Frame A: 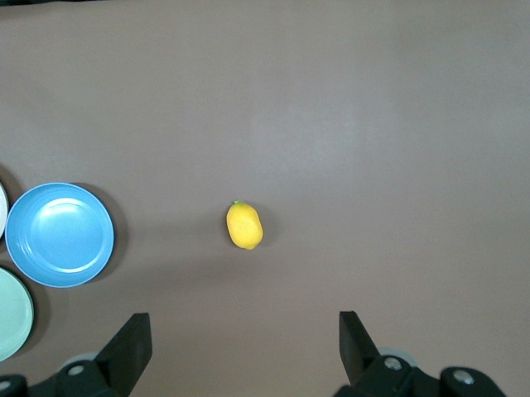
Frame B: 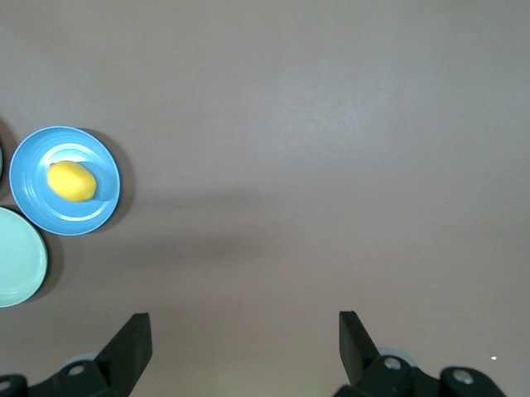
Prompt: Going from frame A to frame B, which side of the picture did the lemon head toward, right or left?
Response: left

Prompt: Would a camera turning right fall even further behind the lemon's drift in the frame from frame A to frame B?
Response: yes

